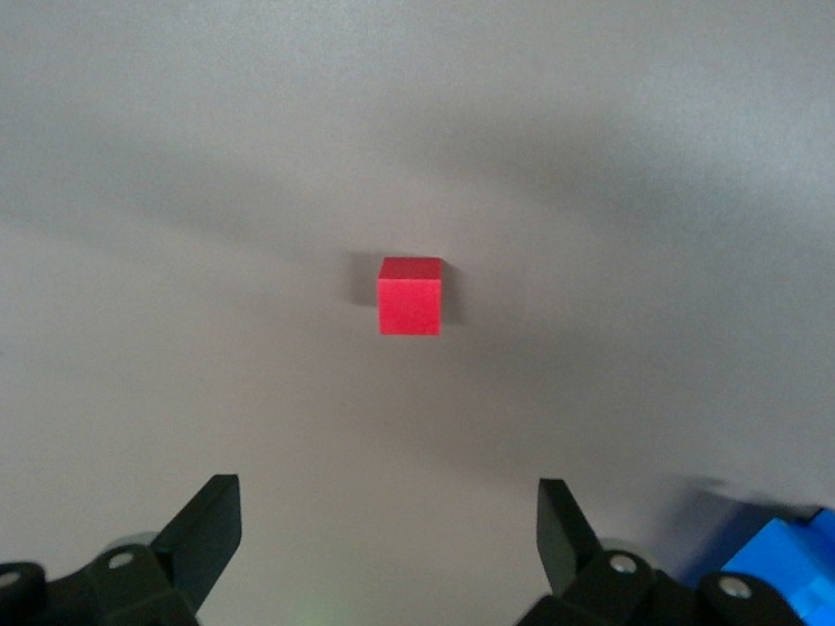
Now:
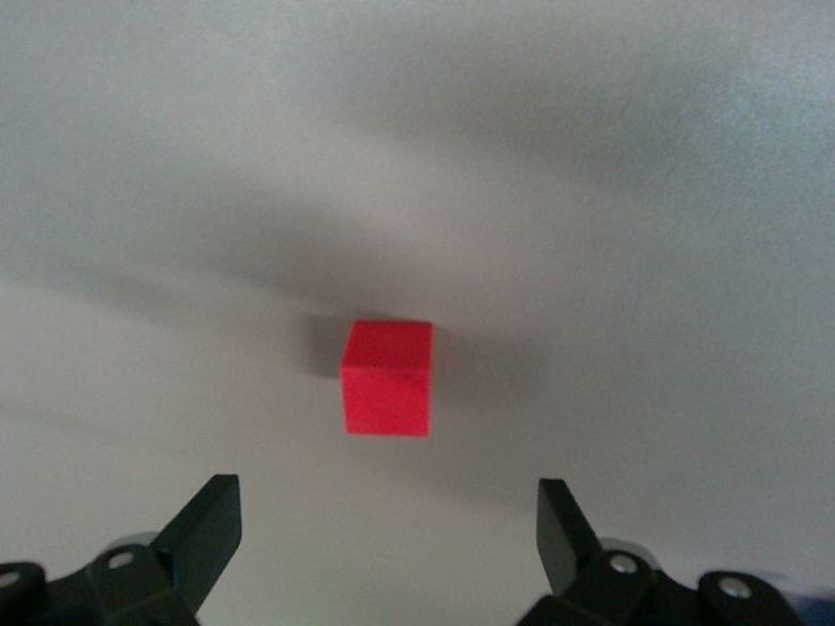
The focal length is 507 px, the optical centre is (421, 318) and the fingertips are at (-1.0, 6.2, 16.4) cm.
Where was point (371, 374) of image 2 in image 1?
[398, 285]
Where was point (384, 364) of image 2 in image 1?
[408, 277]
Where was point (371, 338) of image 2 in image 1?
[397, 265]
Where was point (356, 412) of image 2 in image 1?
[387, 315]
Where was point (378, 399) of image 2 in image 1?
[403, 304]
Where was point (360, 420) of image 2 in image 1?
[389, 321]
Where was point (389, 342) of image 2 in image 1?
[411, 267]
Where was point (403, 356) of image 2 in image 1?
[422, 274]
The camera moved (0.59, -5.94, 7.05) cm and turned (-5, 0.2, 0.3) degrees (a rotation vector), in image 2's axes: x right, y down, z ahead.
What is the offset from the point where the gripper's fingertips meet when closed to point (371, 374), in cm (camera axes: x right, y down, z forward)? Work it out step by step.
In image 1: (398, 285)
Lens distortion: small
With the camera's turn undone = (398, 285) rotated by (5, -0.2, -0.3) degrees = (396, 240)
Shift in y = 240 - 374 = -134 px
Pixels from centre = 240 - 318 = -78 px
Depth = (focal length * move down - pixels from centre * move ahead) / shift = (507 * (-5.94) - (-78) * 7.05) / (-134) = (-3011.58 - (-549.9)) / (-134) = -2461.68 / (-134) = 18.4 cm
Right of the camera = (x - centre x) * depth / focal length = (371 - 421) * 18.4 / 507 = -1.8 cm
Down from the camera = (y - centre y) * depth / focal length = (374 - 318) * 18.4 / 507 = 2.0 cm
Offset = (right, down, depth) - fingertips = (-1.8, 2.0, 18.4) - (-1.0, 6.2, 16.4) = (-0.8, -4.2, 2.0) cm
Is that point where the fingertips would close? no
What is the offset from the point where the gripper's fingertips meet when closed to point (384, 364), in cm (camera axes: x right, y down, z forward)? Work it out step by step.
In image 1: (408, 277)
Lens distortion: small
With the camera's turn undone = (408, 277) rotated by (5, -0.2, -0.3) degrees = (406, 232)
Shift in y = 232 - 364 = -132 px
Pixels from centre = 232 - 318 = -86 px
Depth = (focal length * move down - pixels from centre * move ahead) / shift = (507 * (-5.94) - (-86) * 7.05) / (-132) = (-3011.58 - (-606.3)) / (-132) = -2405.28 / (-132) = 18.2 cm
Right of the camera = (x - centre x) * depth / focal length = (384 - 421) * 18.2 / 507 = -1.3 cm
Down from the camera = (y - centre y) * depth / focal length = (364 - 318) * 18.2 / 507 = 1.7 cm
Offset = (right, down, depth) - fingertips = (-1.3, 1.7, 18.2) - (-1.0, 6.2, 16.4) = (-0.3, -4.5, 1.8) cm
Is that point where the fingertips would close? no
